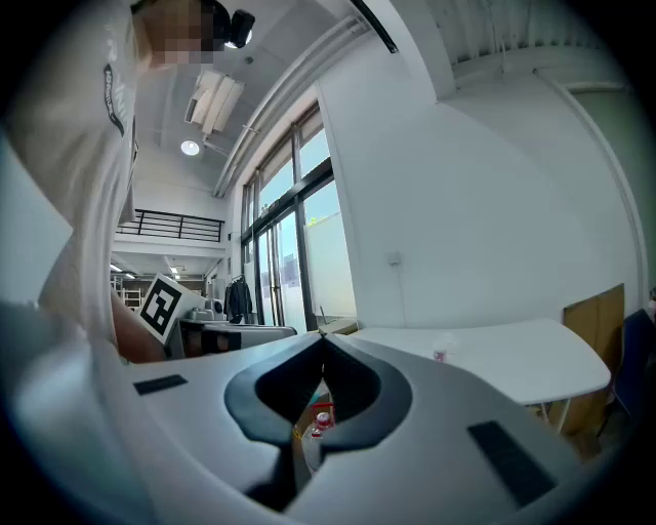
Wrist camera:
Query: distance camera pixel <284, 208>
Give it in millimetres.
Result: ~2608 millimetres
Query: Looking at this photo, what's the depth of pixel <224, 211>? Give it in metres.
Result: ~4.98 metres
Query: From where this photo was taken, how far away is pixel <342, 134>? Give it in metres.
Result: ~1.36 metres
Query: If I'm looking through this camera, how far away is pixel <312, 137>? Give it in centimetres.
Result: ~245 centimetres
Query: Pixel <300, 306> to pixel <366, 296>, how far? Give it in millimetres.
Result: ~1345 millimetres
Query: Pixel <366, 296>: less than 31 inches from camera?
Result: no
